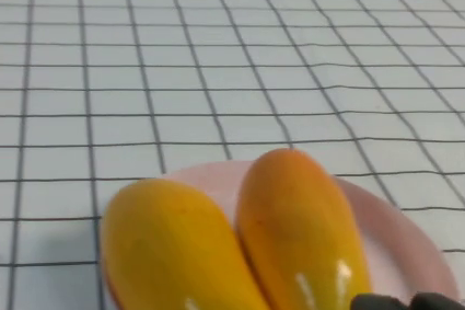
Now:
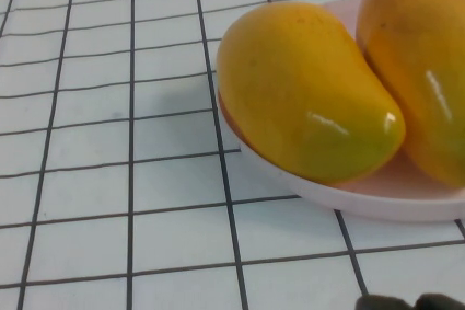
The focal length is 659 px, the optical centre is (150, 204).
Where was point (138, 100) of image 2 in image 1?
[21, 242]
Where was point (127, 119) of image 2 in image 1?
[8, 265]
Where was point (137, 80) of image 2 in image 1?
[21, 218]
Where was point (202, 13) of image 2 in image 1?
[93, 147]
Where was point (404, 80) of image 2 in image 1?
[276, 281]
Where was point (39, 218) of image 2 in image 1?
out of view
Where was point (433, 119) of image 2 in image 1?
out of view
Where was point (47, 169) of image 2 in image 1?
out of view
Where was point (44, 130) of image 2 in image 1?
out of view
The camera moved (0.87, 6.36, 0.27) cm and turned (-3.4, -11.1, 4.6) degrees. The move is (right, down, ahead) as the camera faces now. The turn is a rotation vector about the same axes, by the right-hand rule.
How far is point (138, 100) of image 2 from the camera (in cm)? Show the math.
In image 1: (21, 242)
Lens distortion: small
With the camera's turn undone = (21, 242) rotated by (3.4, 11.1, -4.6) degrees = (152, 207)
Shift in y = 207 − 100 = 107 px
Pixels from centre = 207 − 204 = 3 px
Depth = (focal length × move down − pixels from centre × move ahead) ÷ shift = (659 × 6.36 − 3 × 0.27) ÷ 107 = (4191.24 − 0.81) ÷ 107 = 4190.43 ÷ 107 = 39.2 cm
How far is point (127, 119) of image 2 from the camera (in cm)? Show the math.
In image 1: (8, 265)
Lens distortion: small
With the camera's turn undone = (8, 265) rotated by (3.4, 11.1, -4.6) degrees = (142, 231)
Shift in y = 231 − 119 = 112 px
Pixels from centre = 231 − 204 = 27 px
Depth = (focal length × move down − pixels from centre × move ahead) ÷ shift = (659 × 6.36 − 27 × 0.27) ÷ 112 = (4191.24 − 7.29) ÷ 112 = 4183.95 ÷ 112 = 37.4 cm
